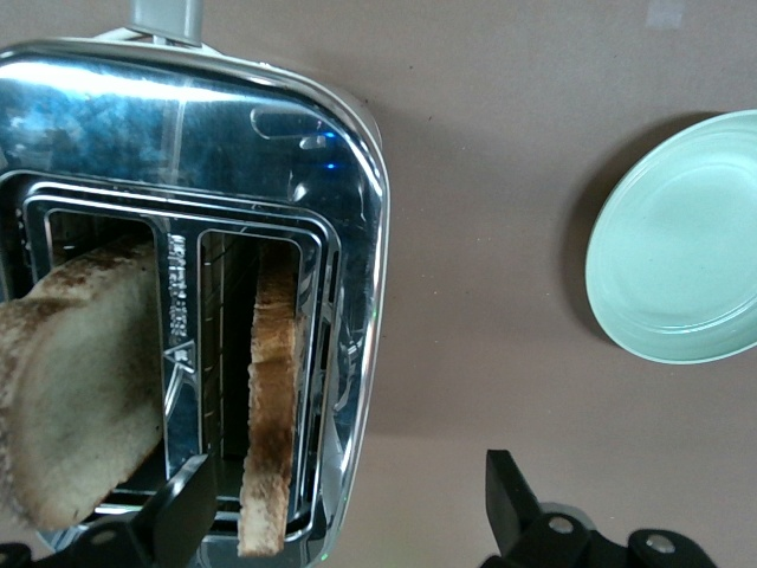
Operator: The mint-green plate at (671, 259) — how far ahead of the fingertips along the approach axis? Round it.
Robot: Roughly 20 cm
Operator: How far is the toast slice at (79, 342) from the end effector fingertips? Round it.
Robot: Roughly 11 cm
Operator: What's the left-right, up-down, front-back correction to get the jaws on the toaster at (180, 142)? Round it.
Robot: 5 cm to the left, 11 cm up, 1 cm back
Operator: To center the mint-green plate at (671, 259) on the gripper's axis, what sideways and vertical motion is required? Round it.
Robot: 24 cm to the right, 7 cm up
